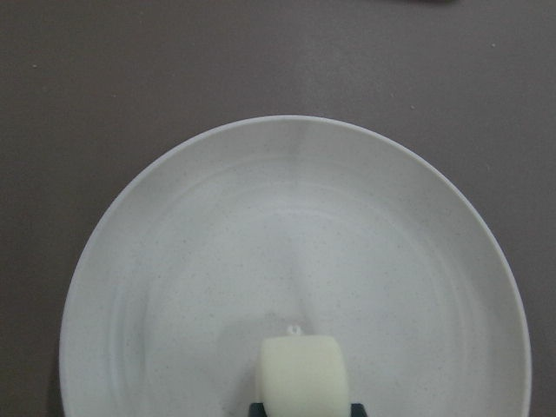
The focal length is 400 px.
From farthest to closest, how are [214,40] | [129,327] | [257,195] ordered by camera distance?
[214,40] → [257,195] → [129,327]

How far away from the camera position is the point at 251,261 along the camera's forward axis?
0.201 meters

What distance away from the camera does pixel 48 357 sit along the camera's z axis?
17.8 cm

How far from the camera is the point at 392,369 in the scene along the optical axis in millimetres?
192

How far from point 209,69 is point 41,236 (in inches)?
5.18

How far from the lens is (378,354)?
0.635 feet

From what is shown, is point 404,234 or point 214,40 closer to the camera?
point 404,234

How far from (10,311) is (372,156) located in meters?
0.187

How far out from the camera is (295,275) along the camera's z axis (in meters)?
0.201

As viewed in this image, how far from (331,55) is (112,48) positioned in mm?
134

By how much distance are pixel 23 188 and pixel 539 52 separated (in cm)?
34.0

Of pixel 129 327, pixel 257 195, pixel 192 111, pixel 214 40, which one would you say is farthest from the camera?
pixel 214 40

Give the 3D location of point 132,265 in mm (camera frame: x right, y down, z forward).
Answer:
(-67, 25, 185)

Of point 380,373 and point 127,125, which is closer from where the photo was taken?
point 380,373

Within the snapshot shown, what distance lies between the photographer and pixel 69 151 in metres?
0.213

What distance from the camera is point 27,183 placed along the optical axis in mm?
204

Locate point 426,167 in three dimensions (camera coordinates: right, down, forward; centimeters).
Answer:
(7.5, -2.2, 20.5)

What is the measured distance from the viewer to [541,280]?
223mm

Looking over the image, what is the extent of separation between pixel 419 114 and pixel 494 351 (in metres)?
0.142

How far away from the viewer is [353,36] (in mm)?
268

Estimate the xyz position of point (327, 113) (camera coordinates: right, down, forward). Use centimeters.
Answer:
(3.0, -5.9, 24.3)

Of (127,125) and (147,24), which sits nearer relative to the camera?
(127,125)

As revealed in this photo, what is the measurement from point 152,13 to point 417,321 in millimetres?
238
